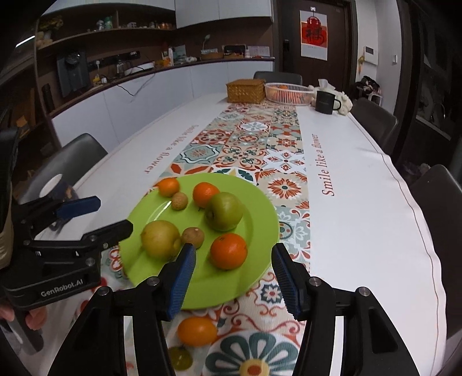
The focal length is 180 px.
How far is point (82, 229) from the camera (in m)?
0.25
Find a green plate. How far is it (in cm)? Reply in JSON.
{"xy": [212, 286], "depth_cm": 17.3}
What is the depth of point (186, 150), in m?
0.42
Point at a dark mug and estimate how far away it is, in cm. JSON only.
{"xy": [324, 99], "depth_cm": 60.8}
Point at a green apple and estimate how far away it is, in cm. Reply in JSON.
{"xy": [223, 209], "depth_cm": 20.9}
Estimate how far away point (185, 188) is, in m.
0.29
